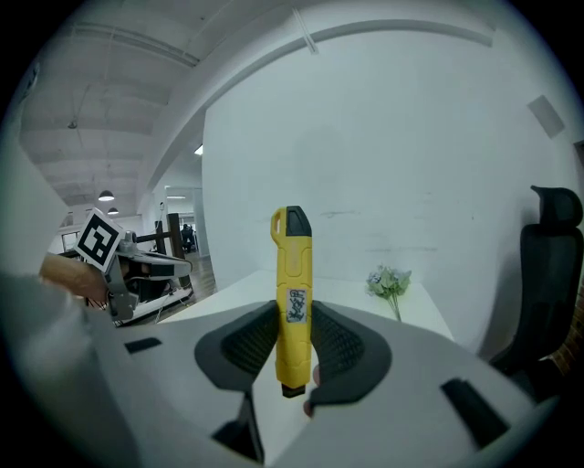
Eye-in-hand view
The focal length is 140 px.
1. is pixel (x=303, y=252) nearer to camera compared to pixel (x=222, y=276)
Yep.
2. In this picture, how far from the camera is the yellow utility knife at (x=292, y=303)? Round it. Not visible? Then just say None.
10 centimetres.
